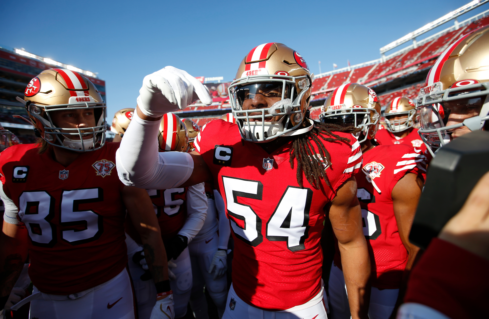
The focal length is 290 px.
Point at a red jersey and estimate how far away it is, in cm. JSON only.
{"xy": [274, 214], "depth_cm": 85.6}
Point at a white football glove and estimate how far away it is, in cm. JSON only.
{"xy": [170, 92], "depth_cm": 65.5}
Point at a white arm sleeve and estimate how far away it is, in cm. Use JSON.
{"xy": [149, 159], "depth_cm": 73.2}
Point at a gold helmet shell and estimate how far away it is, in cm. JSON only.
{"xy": [277, 75], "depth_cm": 86.9}
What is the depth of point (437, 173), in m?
0.392
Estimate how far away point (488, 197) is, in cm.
38.3
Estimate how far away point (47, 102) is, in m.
1.113
